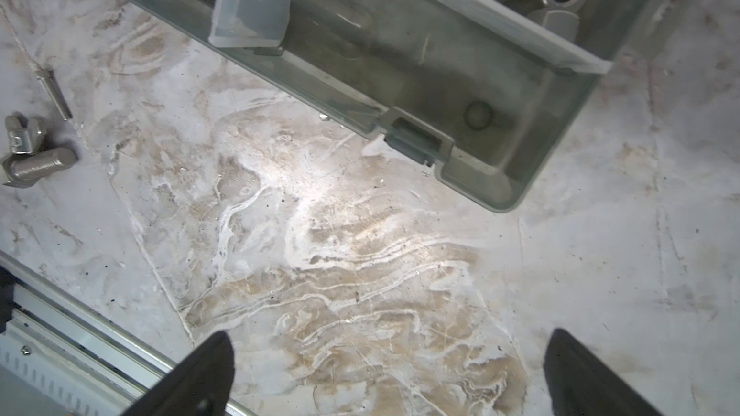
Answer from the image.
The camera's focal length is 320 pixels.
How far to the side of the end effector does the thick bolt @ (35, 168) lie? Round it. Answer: Close to 10 inches left.
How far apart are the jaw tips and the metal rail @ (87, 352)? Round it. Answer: 15 inches.
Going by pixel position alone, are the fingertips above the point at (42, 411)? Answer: Yes.
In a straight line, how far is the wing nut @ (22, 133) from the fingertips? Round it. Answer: Looks like 12 inches.
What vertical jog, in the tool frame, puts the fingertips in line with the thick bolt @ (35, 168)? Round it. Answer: It's 1 inch down.
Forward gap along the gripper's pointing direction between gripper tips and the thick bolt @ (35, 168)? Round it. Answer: Approximately 6 inches.
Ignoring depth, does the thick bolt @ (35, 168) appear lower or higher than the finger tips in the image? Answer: In the image, the thick bolt @ (35, 168) appears higher than the finger tips.
